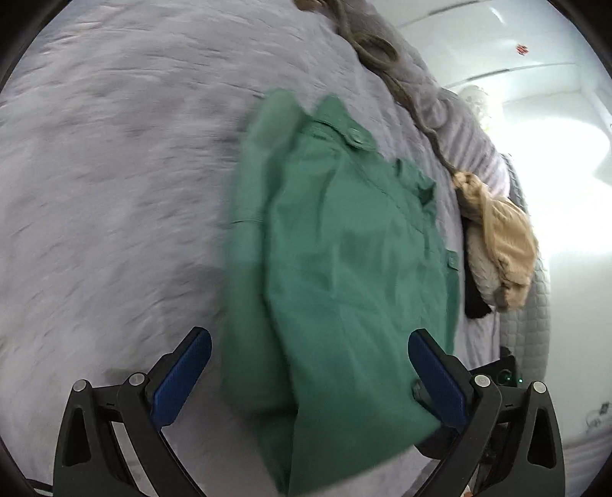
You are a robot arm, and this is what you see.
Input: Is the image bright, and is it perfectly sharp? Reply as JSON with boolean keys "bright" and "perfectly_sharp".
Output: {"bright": true, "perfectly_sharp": false}
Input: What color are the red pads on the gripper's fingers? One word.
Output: Blue
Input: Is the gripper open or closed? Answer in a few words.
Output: It is open
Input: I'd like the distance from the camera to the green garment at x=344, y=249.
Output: Maybe 17.9 centimeters.
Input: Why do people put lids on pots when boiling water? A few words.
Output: To heat it faster
